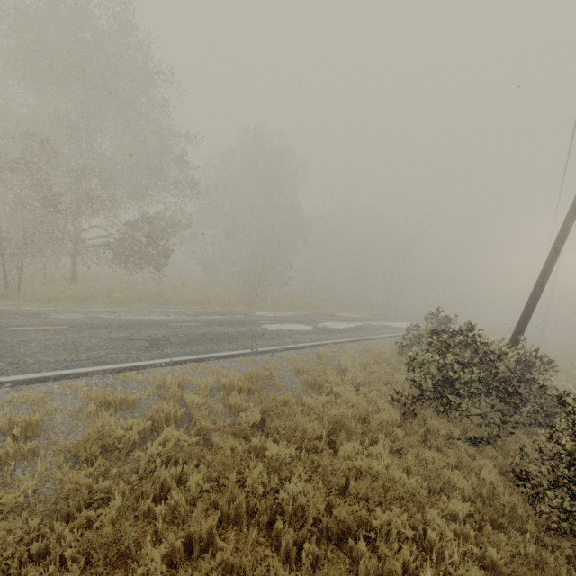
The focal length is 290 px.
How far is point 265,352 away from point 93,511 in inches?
314

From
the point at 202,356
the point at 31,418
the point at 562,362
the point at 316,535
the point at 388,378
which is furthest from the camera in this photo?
the point at 562,362

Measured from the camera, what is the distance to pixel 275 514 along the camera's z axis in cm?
398

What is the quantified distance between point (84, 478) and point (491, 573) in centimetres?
572

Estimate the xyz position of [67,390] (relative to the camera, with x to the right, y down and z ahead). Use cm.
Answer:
(-496, 229, 647)

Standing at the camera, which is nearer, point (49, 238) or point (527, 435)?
point (527, 435)

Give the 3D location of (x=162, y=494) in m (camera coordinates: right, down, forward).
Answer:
(-1.87, 3.07, 4.28)

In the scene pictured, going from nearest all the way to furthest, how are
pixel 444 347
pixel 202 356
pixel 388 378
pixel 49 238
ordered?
pixel 444 347 → pixel 202 356 → pixel 388 378 → pixel 49 238

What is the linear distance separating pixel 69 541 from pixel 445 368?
309 inches

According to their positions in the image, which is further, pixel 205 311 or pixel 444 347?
pixel 205 311

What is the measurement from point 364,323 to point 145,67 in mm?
21071

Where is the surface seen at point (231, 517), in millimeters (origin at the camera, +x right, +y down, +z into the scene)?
(-798, 3262, 4086)

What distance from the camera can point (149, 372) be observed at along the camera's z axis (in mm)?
8039

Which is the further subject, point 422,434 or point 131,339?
point 131,339

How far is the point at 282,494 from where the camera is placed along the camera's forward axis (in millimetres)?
3988

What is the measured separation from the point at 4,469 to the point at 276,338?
9.88 meters

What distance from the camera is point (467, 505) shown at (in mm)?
4695

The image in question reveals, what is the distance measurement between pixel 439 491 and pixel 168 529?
190 inches

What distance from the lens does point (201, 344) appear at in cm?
1069

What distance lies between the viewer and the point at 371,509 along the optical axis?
4523 millimetres

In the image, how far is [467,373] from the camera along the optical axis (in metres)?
7.07

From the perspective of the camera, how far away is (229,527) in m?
4.04
